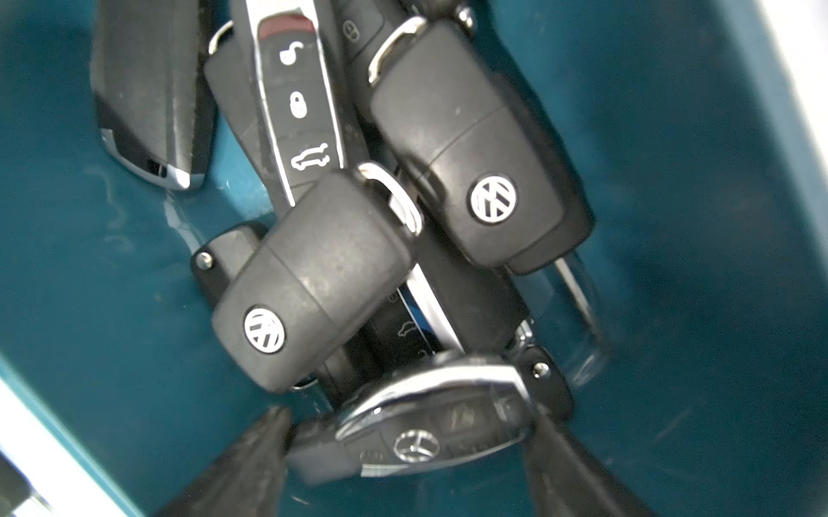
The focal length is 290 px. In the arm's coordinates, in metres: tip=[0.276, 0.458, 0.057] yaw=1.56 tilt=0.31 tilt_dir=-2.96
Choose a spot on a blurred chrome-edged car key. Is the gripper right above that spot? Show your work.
Blurred chrome-edged car key: pixel (415, 443)
Where the gripper would land: (405, 423)
Offset right in the picture ≈ 0.004 m
Offset up in the picture ≈ 0.006 m (measured in the arm's xy plane; from this camera angle, the point appears below the landing spot)
Picture right, in the arm's axes = (cos(yaw), sin(yaw)) = (cos(1.56), sin(1.56)) = (0.011, 1.000)
Picture up, in the arm's axes = (-sin(yaw), cos(yaw)) = (-1.000, 0.011)
Move = offset right × picture right + offset up × picture up = 0.004 × (0.011, 1.000) + 0.006 × (-1.000, 0.011) = (-0.006, 0.004) m
Target = tip + move = (0.276, 0.458) + (-0.006, 0.004) = (0.270, 0.462) m
Distance to move = √((-0.006)² + 0.004²) = 0.007 m
Lined up (within 0.02 m)? 0.007 < 0.02, so yes
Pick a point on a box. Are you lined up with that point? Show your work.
Box: pixel (671, 179)
Where the gripper would land: (405, 423)
Offset right in the picture ≈ 0.073 m
Offset up in the picture ≈ 0.073 m
Picture right, in the arm's axes = (cos(yaw), sin(yaw)) = (cos(1.56), sin(1.56)) = (0.011, 1.000)
Picture up, in the arm's axes = (-sin(yaw), cos(yaw)) = (-1.000, 0.011)
Move = offset right × picture right + offset up × picture up = 0.073 × (0.011, 1.000) + 0.073 × (-1.000, 0.011) = (-0.072, 0.074) m
Target = tip + move = (0.276, 0.458) + (-0.072, 0.074) = (0.204, 0.532) m
Distance to move = √((-0.072)² + 0.074²) = 0.103 m
Lined up (within 0.02 m)? 0.103 ≥ 0.02, so no
